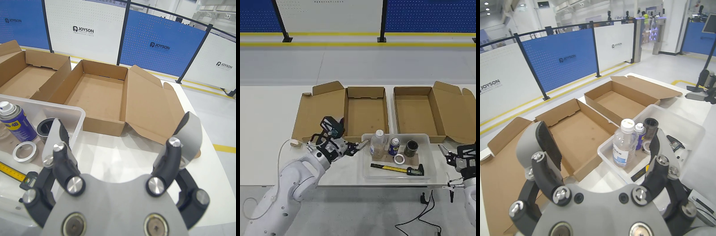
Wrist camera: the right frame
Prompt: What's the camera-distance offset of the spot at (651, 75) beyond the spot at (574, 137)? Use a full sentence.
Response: From the viewpoint, the spot at (651, 75) is farther than the spot at (574, 137) by approximately 2.12 metres.

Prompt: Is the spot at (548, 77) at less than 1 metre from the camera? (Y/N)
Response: N

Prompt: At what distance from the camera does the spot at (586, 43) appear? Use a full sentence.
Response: From where the picture was taken, the spot at (586, 43) is about 2.33 metres away.

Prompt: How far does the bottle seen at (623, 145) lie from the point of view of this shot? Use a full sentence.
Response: As far as I can tell, the bottle seen at (623, 145) is 0.25 metres from the camera.

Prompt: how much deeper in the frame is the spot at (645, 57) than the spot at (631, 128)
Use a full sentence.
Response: The spot at (645, 57) sits deeper in the scene than the spot at (631, 128), by 3.44 metres.

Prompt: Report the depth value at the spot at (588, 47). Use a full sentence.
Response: From the lens, the spot at (588, 47) is about 2.41 metres away.

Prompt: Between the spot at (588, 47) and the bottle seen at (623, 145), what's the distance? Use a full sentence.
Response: The real-world distance between the spot at (588, 47) and the bottle seen at (623, 145) is approximately 2.72 metres.

